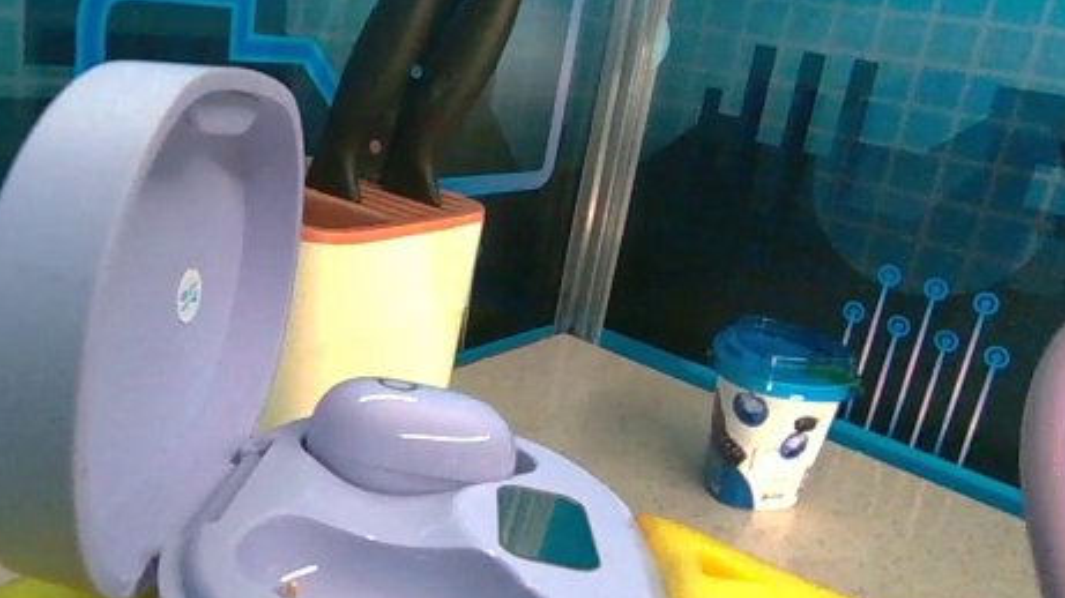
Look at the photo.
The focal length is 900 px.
1. With the knife block @ (384,282) as the destination, does the lid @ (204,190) travel closer to the camera or farther from the camera?
farther
2. Is the blue-lidded cup closer to the camera than the lid? Answer closer if so, farther if not.
farther
3. Compared with the knife block @ (384,282), is the blue-lidded cup further right or left in the photo?
right
4. If the robot picked up the lid, which way would it have to carry it in the image to reach the blue-lidded cup, down or up?
down
